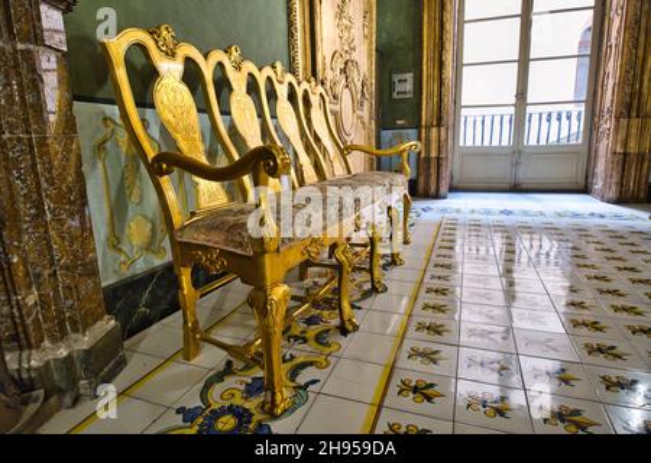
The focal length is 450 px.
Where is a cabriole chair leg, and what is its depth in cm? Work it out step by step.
Pixel: (271, 343)
Edge pixels: (268, 287), (277, 415)
Size in pixels = sqrt((277 - 268)^2 + (415 - 287)^2) = 128 px
Physical size: about 38.2 cm
Depth = focal length * physical size / size in pixels = 450 * 38.2 / 128 = 134.3 cm
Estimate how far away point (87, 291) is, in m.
1.463
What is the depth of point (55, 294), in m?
1.387
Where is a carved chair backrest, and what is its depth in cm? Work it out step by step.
Pixel: (169, 112)
Edge pixels: (138, 28), (204, 209)
Size in pixels = sqrt((204 - 138)^2 + (209 - 28)^2) = 193 px
Physical size: about 70.6 cm
Depth = focal length * physical size / size in pixels = 450 * 70.6 / 193 = 164.6 cm
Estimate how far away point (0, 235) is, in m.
1.288
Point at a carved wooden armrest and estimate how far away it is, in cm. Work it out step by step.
Pixel: (236, 170)
Edge pixels: (152, 167), (290, 165)
Size in pixels = sqrt((290 - 152)^2 + (167 - 165)^2) = 138 px
Physical size: about 38.0 cm
Depth = focal length * physical size / size in pixels = 450 * 38.0 / 138 = 123.9 cm
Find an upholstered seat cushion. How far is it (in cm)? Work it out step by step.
Pixel: (292, 233)
Edge pixels: (177, 235), (385, 207)
Size in pixels = sqrt((385 - 177)^2 + (235 - 207)^2) = 210 px
Physical size: about 68.7 cm
Depth = focal length * physical size / size in pixels = 450 * 68.7 / 210 = 147.2 cm
